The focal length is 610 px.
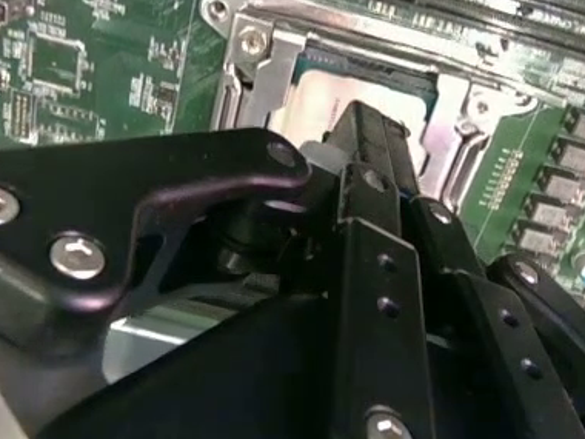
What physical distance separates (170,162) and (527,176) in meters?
0.138

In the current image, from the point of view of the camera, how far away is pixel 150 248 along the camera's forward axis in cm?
9.3

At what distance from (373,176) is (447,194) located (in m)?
0.078

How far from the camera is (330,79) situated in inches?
6.93

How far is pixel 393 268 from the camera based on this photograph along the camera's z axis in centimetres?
9.3

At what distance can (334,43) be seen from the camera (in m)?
0.173

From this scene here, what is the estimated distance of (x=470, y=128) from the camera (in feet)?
0.599

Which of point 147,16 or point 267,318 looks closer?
point 267,318

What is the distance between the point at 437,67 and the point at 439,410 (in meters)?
0.120

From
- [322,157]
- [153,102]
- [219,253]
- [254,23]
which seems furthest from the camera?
[153,102]

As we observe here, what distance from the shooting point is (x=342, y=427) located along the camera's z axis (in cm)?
6.3

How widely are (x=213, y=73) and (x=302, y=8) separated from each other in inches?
1.37

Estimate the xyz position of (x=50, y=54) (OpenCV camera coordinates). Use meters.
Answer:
(-0.075, -0.051, 0.188)

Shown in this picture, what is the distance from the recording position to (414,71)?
176mm

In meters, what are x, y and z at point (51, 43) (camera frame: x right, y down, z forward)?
(-0.074, -0.054, 0.186)

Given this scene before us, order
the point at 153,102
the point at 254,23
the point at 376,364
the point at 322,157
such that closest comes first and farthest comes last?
the point at 376,364
the point at 322,157
the point at 254,23
the point at 153,102

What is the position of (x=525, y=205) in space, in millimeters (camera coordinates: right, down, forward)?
(78, -5, 199)

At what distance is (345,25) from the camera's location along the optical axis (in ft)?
0.564

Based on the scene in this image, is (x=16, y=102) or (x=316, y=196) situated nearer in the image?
(x=316, y=196)

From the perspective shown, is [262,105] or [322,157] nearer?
[322,157]

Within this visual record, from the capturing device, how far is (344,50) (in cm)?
17.4

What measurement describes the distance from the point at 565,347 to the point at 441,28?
10.3 cm

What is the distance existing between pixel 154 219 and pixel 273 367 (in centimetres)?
2.8
